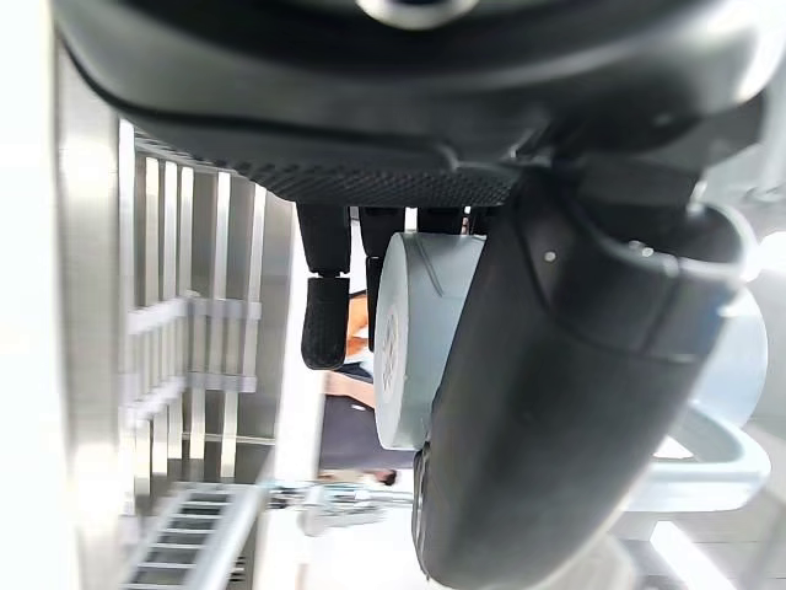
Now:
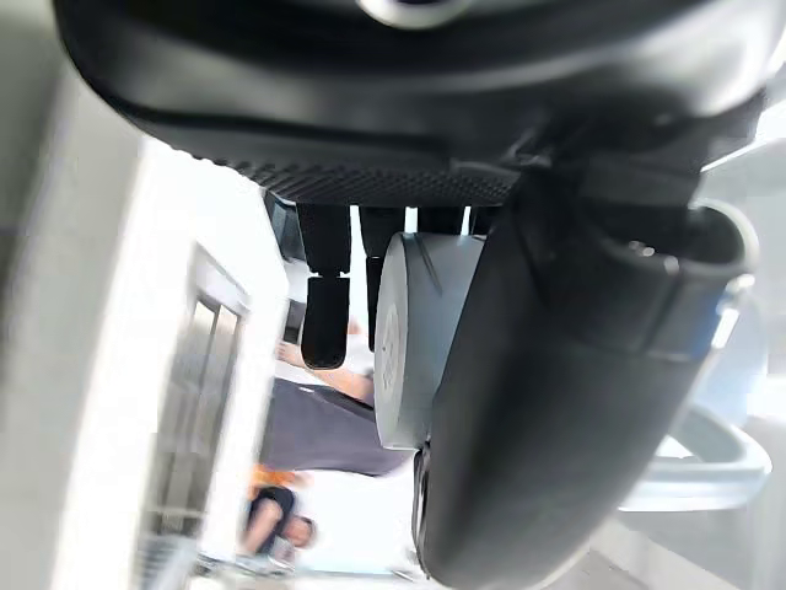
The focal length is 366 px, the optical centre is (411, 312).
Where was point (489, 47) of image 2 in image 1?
on the gripper
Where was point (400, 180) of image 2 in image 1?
on the gripper
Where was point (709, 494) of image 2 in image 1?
moved
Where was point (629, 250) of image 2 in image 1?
on the gripper
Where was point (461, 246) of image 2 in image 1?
moved
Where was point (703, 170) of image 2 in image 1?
on the gripper
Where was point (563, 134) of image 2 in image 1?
on the gripper
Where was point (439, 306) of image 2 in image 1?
moved
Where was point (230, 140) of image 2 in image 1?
on the gripper
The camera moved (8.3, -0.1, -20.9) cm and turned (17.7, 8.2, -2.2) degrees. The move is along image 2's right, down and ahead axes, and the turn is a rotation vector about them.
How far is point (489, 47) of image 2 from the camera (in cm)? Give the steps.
Match in image 1: it moves with the camera, so can't triangulate
Estimated depth ≈ 4.0 cm
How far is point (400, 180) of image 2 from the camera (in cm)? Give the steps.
Match in image 1: it moves with the camera, so can't triangulate
Estimated depth ≈ 7.2 cm
